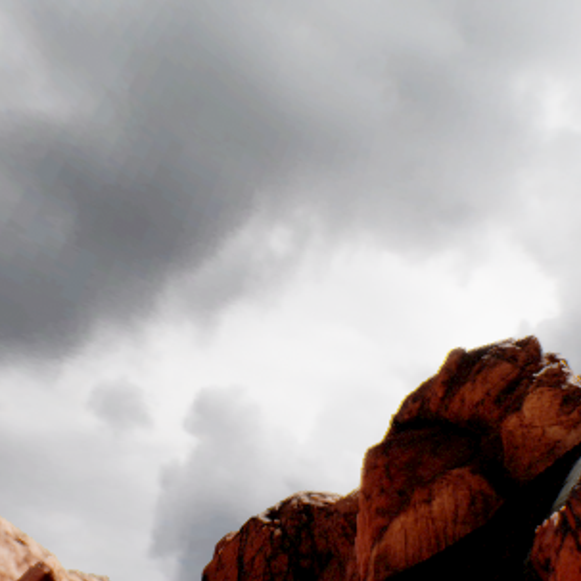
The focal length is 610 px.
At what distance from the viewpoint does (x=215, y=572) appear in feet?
151

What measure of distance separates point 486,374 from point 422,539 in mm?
7125

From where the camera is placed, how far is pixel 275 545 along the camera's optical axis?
141ft

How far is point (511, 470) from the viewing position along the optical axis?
76.8 feet

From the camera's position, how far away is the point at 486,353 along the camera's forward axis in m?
28.2

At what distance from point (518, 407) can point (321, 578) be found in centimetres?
2304

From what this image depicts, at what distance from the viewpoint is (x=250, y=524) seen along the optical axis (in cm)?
4675

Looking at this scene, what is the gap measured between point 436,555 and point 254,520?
1044 inches

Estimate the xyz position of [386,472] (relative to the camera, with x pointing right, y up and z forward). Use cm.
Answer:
(399, -800, 2659)

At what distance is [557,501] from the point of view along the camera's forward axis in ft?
53.2

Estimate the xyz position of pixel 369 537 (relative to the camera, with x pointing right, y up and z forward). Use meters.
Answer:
(3.31, -10.98, 26.84)

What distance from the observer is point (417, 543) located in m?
23.8

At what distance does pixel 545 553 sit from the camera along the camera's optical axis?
12.8 m

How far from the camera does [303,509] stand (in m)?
45.5

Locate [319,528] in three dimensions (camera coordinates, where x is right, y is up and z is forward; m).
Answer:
(1.85, -17.31, 43.72)
